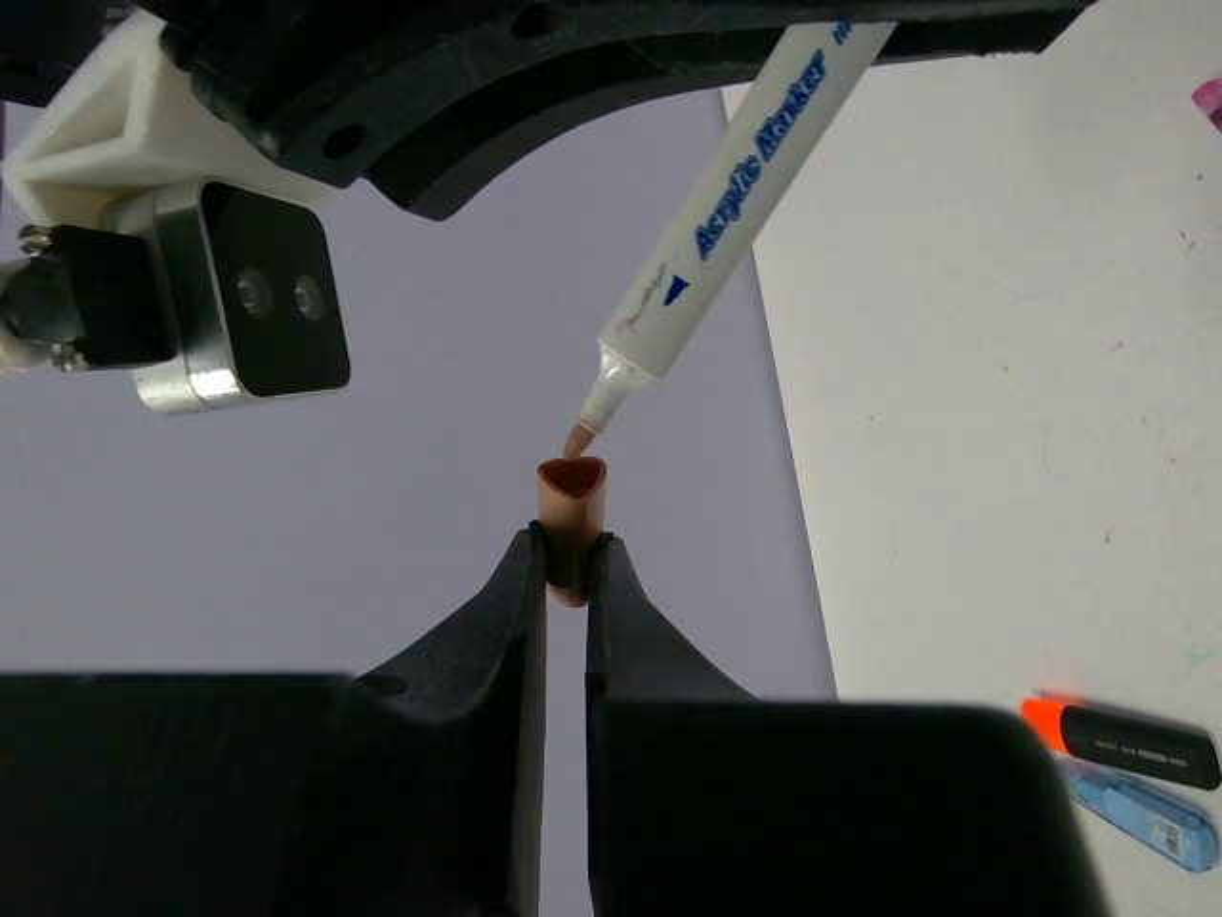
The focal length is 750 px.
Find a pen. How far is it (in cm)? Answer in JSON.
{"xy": [816, 65], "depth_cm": 10.7}
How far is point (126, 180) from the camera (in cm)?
12.7
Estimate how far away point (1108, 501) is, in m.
0.366
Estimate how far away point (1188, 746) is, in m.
0.333
